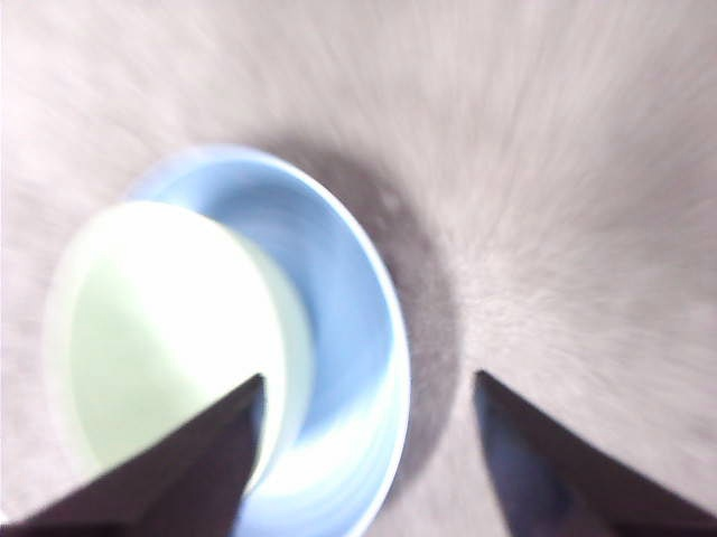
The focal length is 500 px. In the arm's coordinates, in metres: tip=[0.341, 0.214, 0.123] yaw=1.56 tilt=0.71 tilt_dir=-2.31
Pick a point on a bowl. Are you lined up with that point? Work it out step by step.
Bowl: at (158, 337)
Going straight down, the gripper lands at: (492, 358)
Error right in the image ≈ -0.169 m
Error up in the image ≈ 0.002 m
Image right, in the arm's axes = (cos(yaw), sin(yaw)) = (cos(1.56), sin(1.56)) = (0.011, 1.000)
Image up, in the arm's axes = (-sin(yaw), cos(yaw)) = (-1.000, 0.011)
Move = error right × image right + error up × image up = -0.169 × (0.011, 1.000) + 0.002 × (-1.000, 0.011) = (-0.004, -0.169) m
New position = tip + move = (0.341, 0.214) + (-0.004, -0.169) = (0.337, 0.045) m
Length of the move = √((-0.004)² + (-0.169)²) = 0.169 m
Lined up (within 0.02 m)? 0.169 ≥ 0.02, so no
